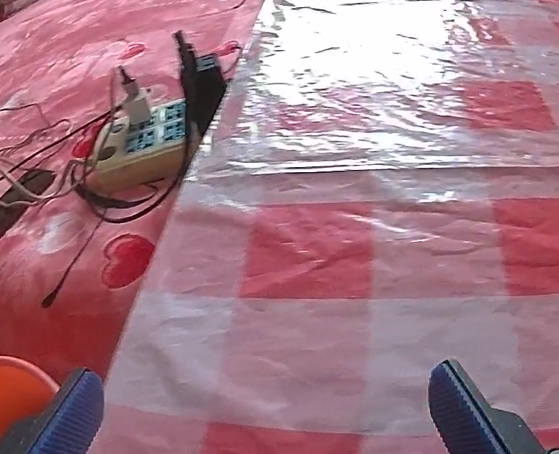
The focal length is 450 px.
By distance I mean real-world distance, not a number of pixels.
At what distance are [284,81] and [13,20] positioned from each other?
154.6 centimetres

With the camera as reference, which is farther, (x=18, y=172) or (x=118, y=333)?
(x=18, y=172)

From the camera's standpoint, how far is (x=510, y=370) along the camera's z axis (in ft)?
0.463

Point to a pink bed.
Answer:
(129, 57)

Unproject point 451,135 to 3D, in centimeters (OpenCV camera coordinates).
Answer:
(9.6, -5.2, 23.2)

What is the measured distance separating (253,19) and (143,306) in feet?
1.908

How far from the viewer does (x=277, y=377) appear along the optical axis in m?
0.161

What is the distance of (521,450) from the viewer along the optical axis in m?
0.070

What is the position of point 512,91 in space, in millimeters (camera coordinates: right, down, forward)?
(150, -88, 250)

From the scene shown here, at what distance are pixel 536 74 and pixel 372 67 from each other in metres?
0.118

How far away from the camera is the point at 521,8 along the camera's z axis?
1.098ft

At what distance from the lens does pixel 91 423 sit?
0.325 ft

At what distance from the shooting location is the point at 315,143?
24.9cm

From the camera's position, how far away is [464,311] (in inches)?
6.38

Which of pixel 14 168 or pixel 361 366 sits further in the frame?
pixel 14 168

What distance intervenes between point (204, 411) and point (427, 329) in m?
0.090

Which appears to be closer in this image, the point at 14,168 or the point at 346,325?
the point at 346,325

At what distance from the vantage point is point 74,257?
0.362 meters

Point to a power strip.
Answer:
(141, 138)
